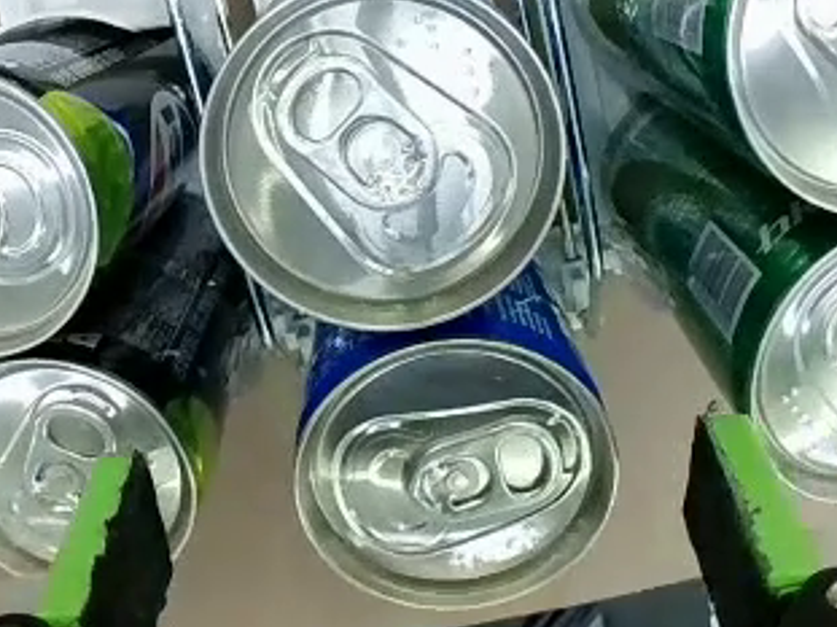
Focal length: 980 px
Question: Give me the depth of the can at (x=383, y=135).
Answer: 133 mm

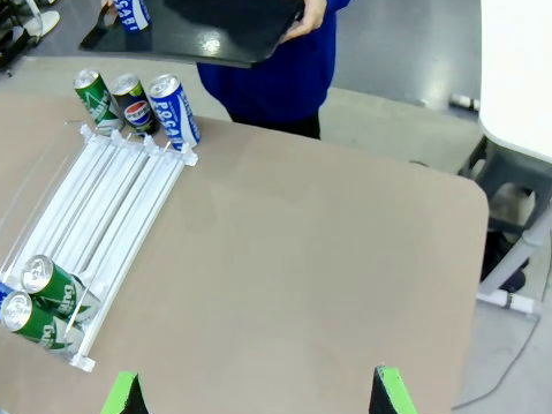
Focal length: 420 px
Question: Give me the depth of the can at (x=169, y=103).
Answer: 595 mm

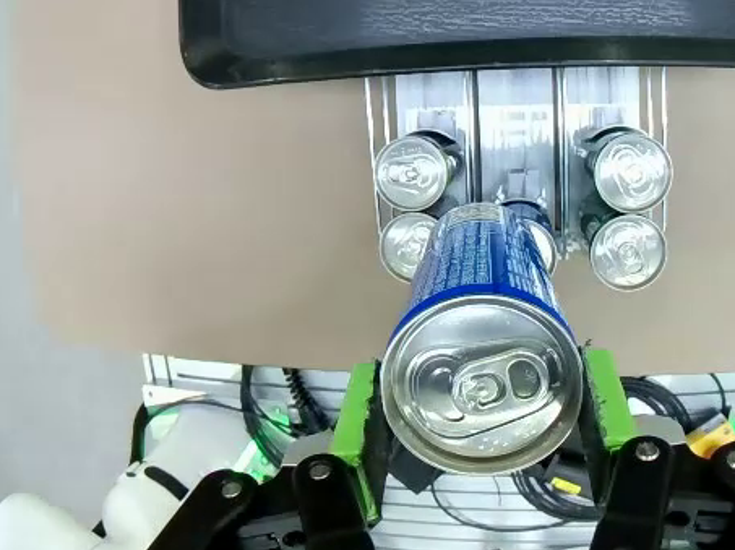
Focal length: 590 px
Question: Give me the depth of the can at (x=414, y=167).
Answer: 399 mm

